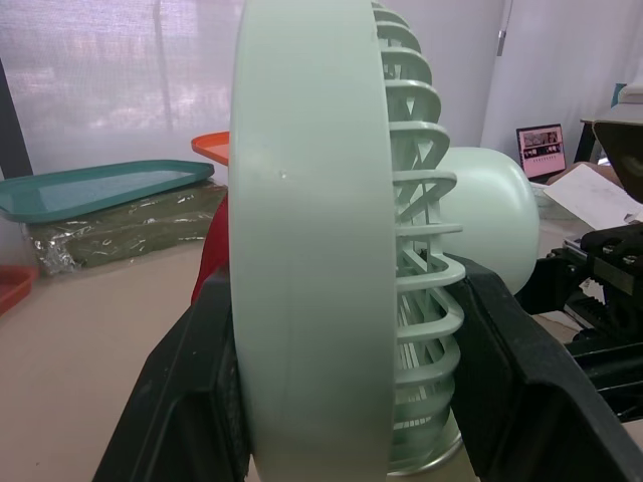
The distance from the camera to the spot at pixel (159, 202) is 45.1 centimeters.
Along the camera's viewing axis, the spot at pixel (444, 399) is 6.9 centimeters out.
Between the spot at pixel (496, 169) and the spot at pixel (62, 59), the one more in the foreground is the spot at pixel (496, 169).
In this photo, of the spot at pixel (141, 233) and the spot at pixel (361, 97), the one closer to the camera is the spot at pixel (361, 97).
From the spot at pixel (444, 399) to the spot at pixel (159, 202) it is 44.2 centimeters.
Taking depth into account, the spot at pixel (141, 233) and the spot at pixel (73, 134) are 36.7 centimeters apart.
From the viewpoint of this photo, the spot at pixel (73, 134) is 67.7 centimeters away.
